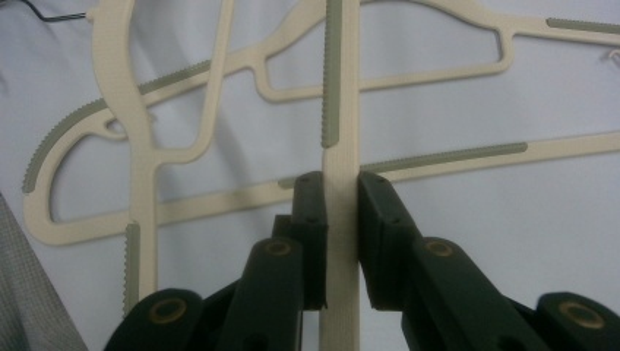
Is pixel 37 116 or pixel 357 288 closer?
pixel 357 288

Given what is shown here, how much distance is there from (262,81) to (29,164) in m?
0.133

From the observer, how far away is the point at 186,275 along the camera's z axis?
0.582 ft

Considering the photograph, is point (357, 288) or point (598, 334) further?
point (357, 288)

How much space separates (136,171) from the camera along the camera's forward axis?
0.174 m

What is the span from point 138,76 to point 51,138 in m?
0.056

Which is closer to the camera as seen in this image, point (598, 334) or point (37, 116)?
point (598, 334)

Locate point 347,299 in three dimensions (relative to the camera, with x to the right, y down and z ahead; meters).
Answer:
(0.010, 0.034, 0.087)

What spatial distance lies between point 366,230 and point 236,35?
0.485 feet

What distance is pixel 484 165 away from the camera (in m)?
0.191

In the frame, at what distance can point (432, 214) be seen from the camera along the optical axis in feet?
0.621

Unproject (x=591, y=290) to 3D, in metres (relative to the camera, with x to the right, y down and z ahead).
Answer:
(0.174, 0.071, 0.195)

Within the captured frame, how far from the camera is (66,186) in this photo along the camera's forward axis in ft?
0.567

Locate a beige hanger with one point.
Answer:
(341, 110)

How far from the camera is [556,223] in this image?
0.195 m

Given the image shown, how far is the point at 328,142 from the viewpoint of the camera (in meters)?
0.091

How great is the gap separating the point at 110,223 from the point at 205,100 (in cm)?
8.5

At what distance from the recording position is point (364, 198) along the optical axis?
8.6 cm
